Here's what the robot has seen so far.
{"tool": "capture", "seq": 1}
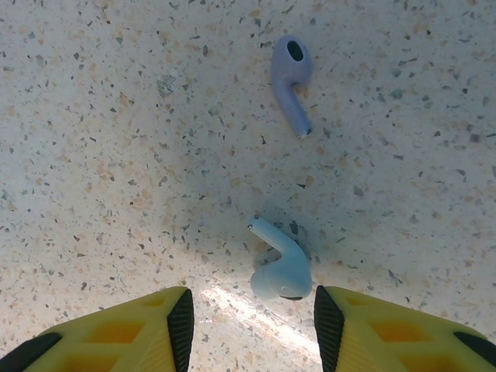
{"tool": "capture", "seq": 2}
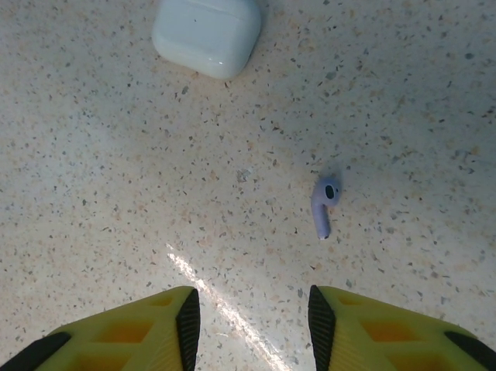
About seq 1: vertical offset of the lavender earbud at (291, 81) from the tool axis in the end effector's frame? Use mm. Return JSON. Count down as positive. {"down_mm": -60}
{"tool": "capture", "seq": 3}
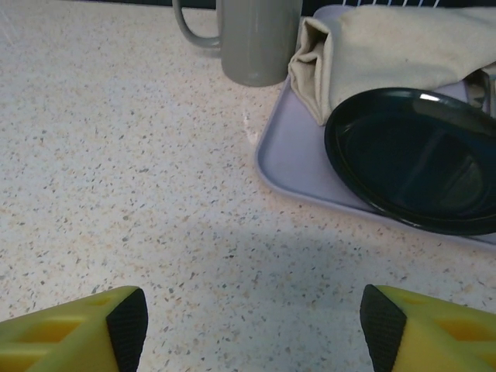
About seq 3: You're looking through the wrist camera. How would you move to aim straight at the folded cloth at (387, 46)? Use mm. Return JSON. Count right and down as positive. {"right_mm": 138, "down_mm": -67}
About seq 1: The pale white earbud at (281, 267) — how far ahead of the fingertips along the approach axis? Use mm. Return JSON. {"estimate_mm": 15}
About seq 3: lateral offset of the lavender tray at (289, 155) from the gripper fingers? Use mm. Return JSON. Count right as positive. {"right_mm": 31}
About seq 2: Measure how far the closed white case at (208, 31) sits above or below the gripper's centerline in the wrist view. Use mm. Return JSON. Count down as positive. {"down_mm": -76}
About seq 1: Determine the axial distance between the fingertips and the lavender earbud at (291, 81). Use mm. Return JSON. {"estimate_mm": 38}
